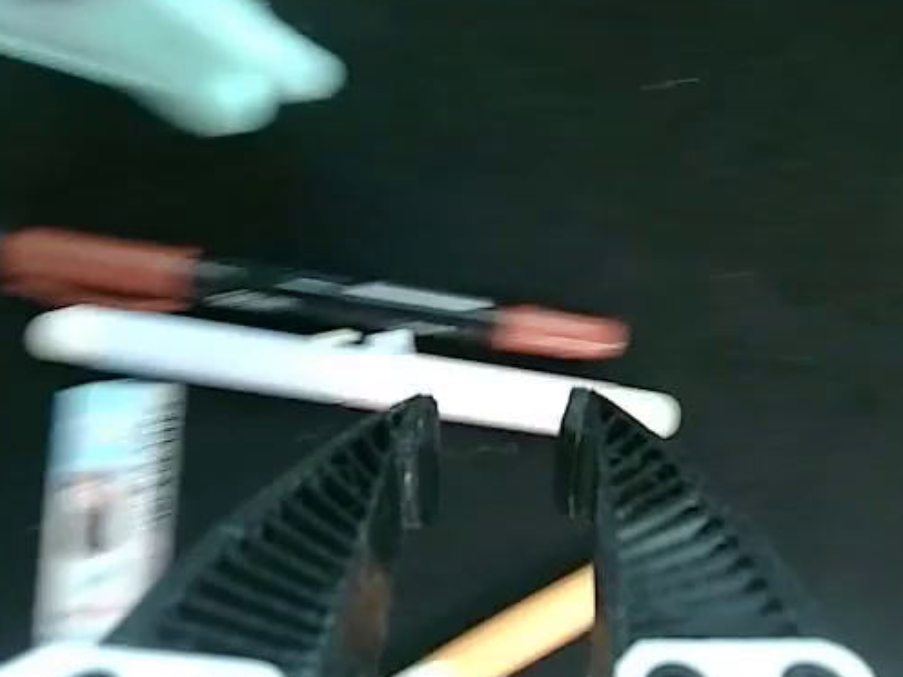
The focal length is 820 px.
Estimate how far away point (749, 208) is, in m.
0.213
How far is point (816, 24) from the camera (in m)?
0.219
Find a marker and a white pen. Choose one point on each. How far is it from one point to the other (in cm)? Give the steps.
Marker: at (297, 295), depth ≈ 19.5 cm
White pen: at (352, 375), depth ≈ 19.2 cm
Gap in the image plane ≈ 2.3 cm
Depth gap = 19.5 - 19.2 = 0.3 cm
Straight-line distance = sqrt(gap in the image plane^2 + depth gap^2) = sqrt(2.3^2 + 0.3^2) = 2.3 cm
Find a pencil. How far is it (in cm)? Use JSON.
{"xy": [477, 661], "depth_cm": 18.7}
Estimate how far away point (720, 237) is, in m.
0.211
